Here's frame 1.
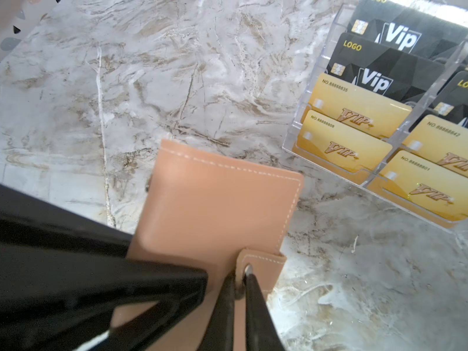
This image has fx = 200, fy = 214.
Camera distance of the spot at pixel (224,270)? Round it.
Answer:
9 cm.
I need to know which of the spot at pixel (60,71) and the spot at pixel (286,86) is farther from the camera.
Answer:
The spot at pixel (60,71).
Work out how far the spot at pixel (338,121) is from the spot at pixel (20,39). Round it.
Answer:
61 cm.
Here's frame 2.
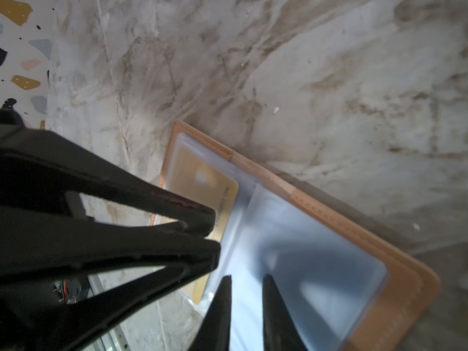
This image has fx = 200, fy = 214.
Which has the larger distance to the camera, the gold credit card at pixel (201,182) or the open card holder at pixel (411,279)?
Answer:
The gold credit card.
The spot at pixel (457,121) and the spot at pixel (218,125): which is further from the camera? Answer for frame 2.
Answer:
The spot at pixel (218,125).
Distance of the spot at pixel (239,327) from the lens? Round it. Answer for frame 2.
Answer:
12 cm.
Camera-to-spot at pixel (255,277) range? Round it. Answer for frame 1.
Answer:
9 cm.
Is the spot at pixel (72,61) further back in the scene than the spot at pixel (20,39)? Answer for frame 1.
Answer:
No.
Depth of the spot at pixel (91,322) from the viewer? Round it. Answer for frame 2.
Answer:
7 cm.
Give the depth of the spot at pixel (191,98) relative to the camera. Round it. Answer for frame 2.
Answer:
15 cm.
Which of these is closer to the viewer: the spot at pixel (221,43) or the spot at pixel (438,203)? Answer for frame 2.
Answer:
The spot at pixel (438,203).
